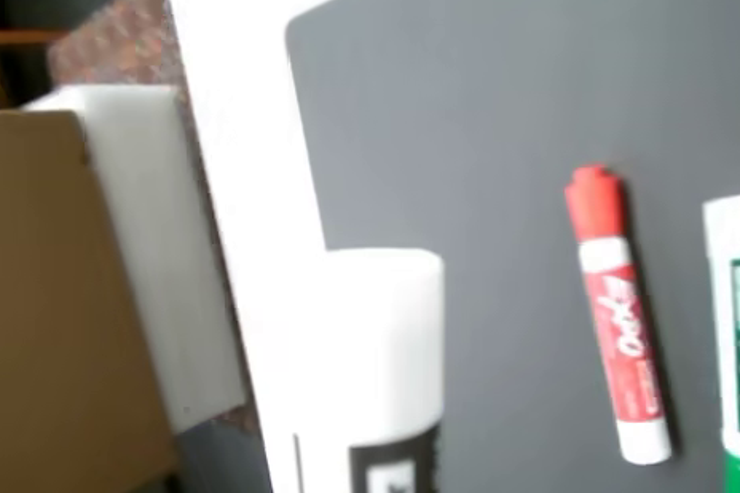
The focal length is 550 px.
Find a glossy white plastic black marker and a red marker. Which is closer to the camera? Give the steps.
Glossy white plastic black marker: at (370, 345), depth ≈ 7.1 cm
Red marker: at (594, 208), depth ≈ 21.5 cm
Compare the depths: 7.1 < 21.5
Closer: glossy white plastic black marker
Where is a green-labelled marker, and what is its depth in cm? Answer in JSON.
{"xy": [736, 220], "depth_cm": 18.7}
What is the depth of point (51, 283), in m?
0.562
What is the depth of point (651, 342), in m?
0.231
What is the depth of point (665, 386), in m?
0.233
